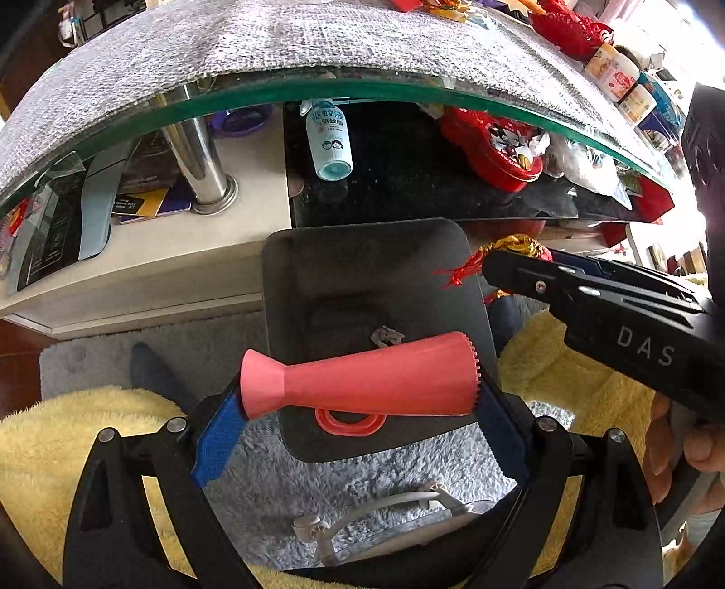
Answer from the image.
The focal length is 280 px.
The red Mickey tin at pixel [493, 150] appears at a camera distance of 11.2 in.
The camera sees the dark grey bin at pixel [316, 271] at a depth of 9.0 in.
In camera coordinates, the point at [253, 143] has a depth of 10.7 in.
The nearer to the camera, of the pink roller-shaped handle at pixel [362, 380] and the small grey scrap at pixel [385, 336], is the pink roller-shaped handle.
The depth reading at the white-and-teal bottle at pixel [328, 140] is 9.8 in.
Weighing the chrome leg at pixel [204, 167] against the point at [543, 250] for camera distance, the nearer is the point at [543, 250].
